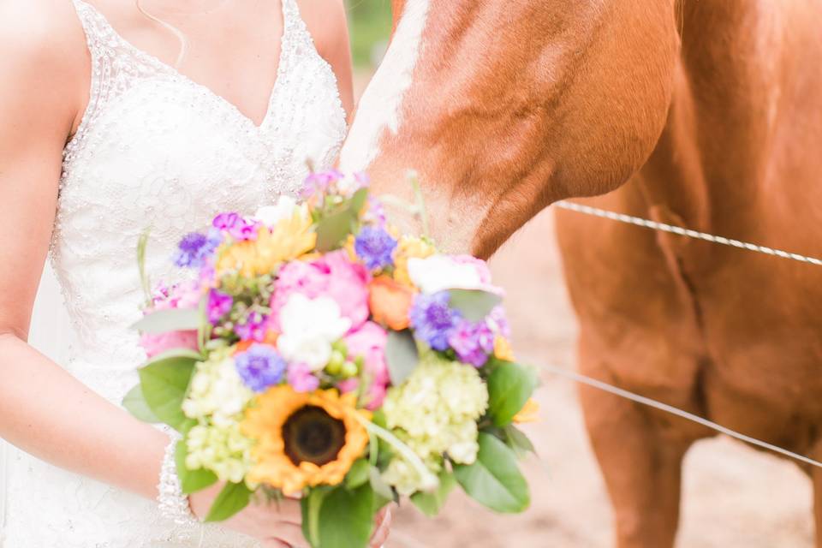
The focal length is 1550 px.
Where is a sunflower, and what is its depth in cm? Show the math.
Location: (305, 438)
Opposite edges: (252, 450), (363, 426)
Size in the image = sqrt((363 - 252)^2 + (450 - 426)^2) = 114 px
True size ≈ 7.6 cm
Distance = focal length * true size / size in the image = 1550 * 7.6 / 114 = 103.3 cm
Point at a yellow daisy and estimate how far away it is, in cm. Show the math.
Location: (269, 247)
Opposite edges: (217, 271), (310, 229)
Size in the image = sqrt((310 - 217)^2 + (271 - 229)^2) = 102 px
True size ≈ 7.2 cm
Distance = focal length * true size / size in the image = 1550 * 7.2 / 102 = 109.4 cm
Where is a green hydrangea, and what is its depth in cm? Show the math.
Location: (434, 417)
Opposite edges: (403, 494), (458, 362)
Size in the image = sqrt((458 - 403)^2 + (494 - 362)^2) = 143 px
True size ≈ 9.7 cm
Distance = focal length * true size / size in the image = 1550 * 9.7 / 143 = 105.1 cm
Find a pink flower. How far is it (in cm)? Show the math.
Location: (325, 284)
Opposite edges: (276, 284), (367, 288)
Size in the image = sqrt((367 - 276)^2 + (288 - 284)^2) = 91 px
True size ≈ 6.3 cm
Distance = focal length * true size / size in the image = 1550 * 6.3 / 91 = 107.3 cm
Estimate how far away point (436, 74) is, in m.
1.320
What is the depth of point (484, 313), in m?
1.059
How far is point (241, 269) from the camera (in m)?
1.076
